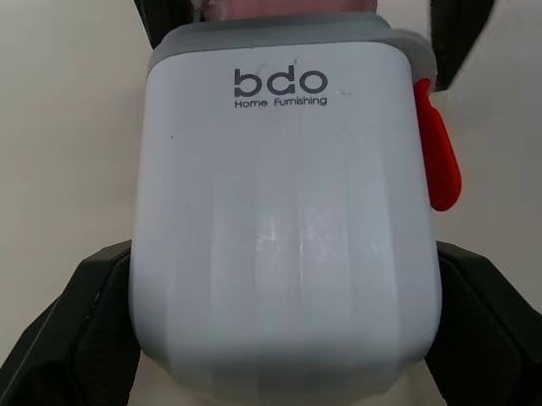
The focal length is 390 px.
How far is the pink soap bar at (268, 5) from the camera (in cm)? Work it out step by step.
True span ≈ 4.3 cm
Edge pixels: (204, 5), (375, 5)
Span in pixels = 375 - 204 = 171 px
Distance = focal length · true span / span in pixels = 390 · 4.3 / 171 = 9.8 cm
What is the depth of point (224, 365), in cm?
6.5
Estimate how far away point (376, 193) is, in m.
0.070
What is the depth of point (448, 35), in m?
0.095
